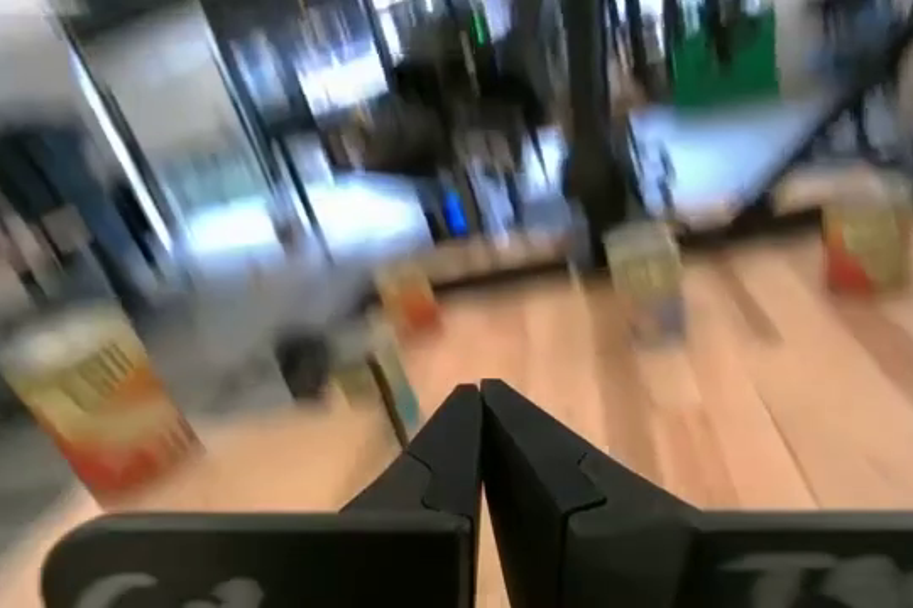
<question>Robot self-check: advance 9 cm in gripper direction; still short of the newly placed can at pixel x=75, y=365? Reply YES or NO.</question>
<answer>YES</answer>
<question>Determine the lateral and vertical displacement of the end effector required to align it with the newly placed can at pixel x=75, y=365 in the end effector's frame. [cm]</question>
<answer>19.5 cm left / 7.0 cm down</answer>
